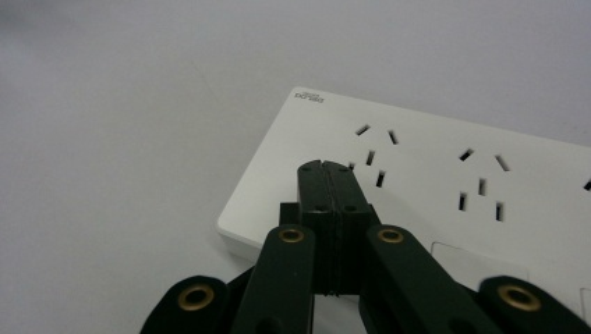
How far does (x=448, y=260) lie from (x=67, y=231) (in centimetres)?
16.7

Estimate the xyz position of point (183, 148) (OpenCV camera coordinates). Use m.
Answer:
(-0.063, -0.010, 0.170)

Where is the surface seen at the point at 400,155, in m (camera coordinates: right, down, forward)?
(0.045, -0.005, 0.127)

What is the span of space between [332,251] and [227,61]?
0.572ft

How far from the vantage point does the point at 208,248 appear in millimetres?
135

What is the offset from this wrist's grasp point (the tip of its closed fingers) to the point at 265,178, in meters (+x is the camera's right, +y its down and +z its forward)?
(-0.021, -0.002, 0.014)

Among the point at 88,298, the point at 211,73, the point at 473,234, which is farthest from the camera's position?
the point at 211,73

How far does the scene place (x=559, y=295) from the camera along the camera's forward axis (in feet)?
0.305

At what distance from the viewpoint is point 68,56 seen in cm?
23.2

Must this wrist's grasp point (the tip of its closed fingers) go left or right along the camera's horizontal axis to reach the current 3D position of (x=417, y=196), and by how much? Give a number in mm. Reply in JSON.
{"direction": "right", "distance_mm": 38}

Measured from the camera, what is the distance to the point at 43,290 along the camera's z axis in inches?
5.11

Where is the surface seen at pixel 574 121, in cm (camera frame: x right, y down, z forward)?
(14.9, -2.4, 16.1)

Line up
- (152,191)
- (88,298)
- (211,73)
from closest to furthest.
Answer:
(88,298)
(152,191)
(211,73)

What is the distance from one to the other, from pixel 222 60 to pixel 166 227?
0.416ft

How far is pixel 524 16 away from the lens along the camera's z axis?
8.63 inches

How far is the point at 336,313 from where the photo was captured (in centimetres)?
11.1

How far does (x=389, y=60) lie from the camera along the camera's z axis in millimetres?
201

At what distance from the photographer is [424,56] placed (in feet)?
0.659

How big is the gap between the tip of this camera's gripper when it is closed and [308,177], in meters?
0.019

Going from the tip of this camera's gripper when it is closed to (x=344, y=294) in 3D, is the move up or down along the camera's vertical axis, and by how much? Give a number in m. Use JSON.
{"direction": "down", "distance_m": 0.028}

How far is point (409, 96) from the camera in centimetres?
18.0

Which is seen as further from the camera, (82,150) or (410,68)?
(410,68)

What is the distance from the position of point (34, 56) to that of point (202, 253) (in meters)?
0.229

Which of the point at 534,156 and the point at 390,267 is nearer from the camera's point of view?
the point at 390,267

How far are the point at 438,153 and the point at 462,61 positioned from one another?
10.4 cm

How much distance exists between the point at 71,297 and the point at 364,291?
0.126 meters
